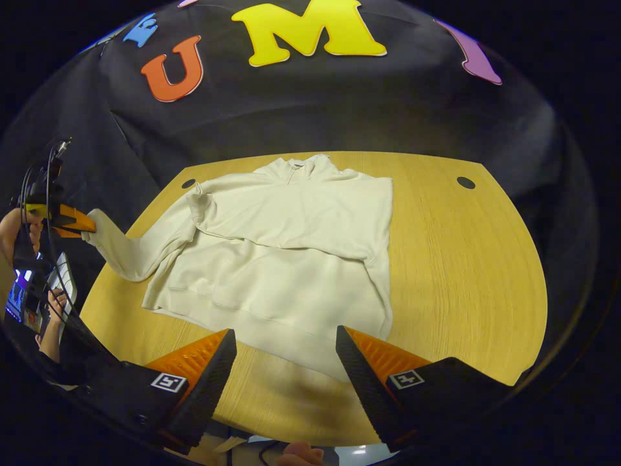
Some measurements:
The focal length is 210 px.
please estimate depth for the cream hooded sweatshirt located at (x=284, y=252)

0.342m

Tell me: the spot at (x=307, y=141) or the spot at (x=162, y=373), which is nearer the camera?

The spot at (x=162, y=373)

